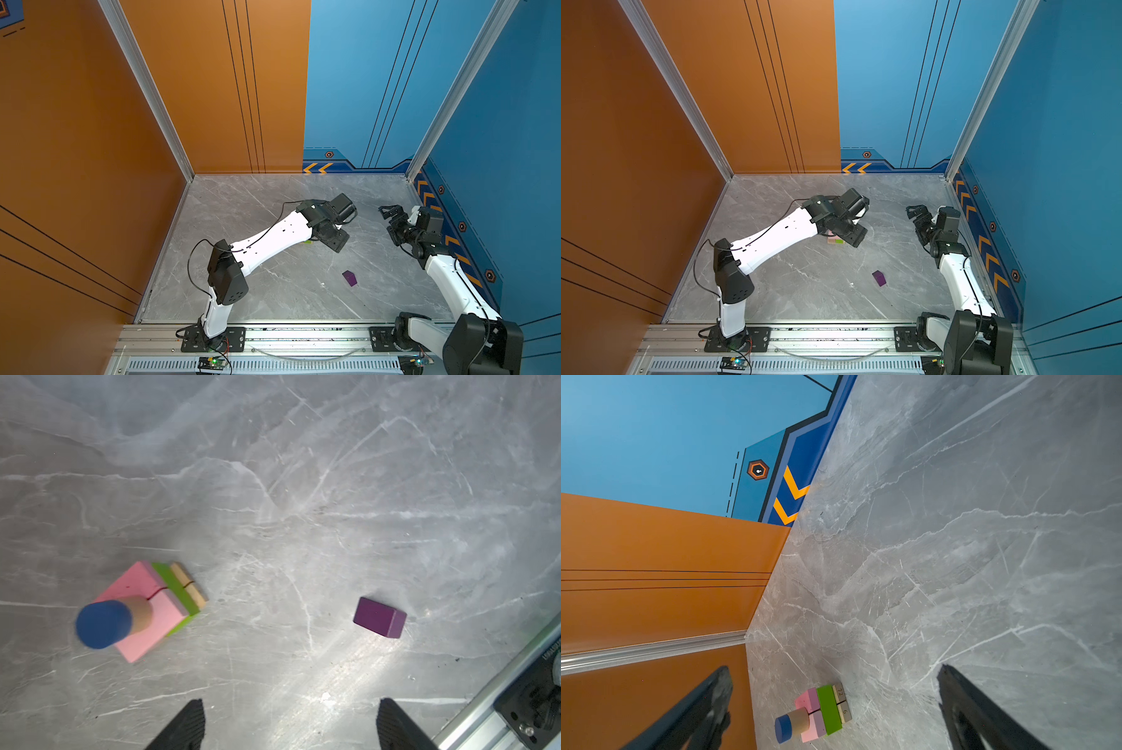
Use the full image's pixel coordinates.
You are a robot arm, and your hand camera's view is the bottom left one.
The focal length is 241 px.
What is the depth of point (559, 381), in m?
0.284
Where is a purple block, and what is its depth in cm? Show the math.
Location: (378, 616)
Edge pixels: (374, 632), (384, 604)
Size in pixels = √((384 - 374)² + (632 - 604)²) = 30 px
Physical size ≈ 3.0 cm
Depth = focal length × physical size / size in pixels = 241 × 3.0 / 30 = 24.1 cm
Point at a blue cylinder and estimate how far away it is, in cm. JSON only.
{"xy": [103, 624], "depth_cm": 16.6}
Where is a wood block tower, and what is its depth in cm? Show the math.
Location: (165, 604)
Edge pixels: (94, 648), (186, 571)
Size in pixels = √((186 - 94)² + (648 - 571)²) = 120 px
Physical size ≈ 10.6 cm
Depth = focal length × physical size / size in pixels = 241 × 10.6 / 120 = 21.3 cm
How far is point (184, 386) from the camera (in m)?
0.268
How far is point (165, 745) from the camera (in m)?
0.071
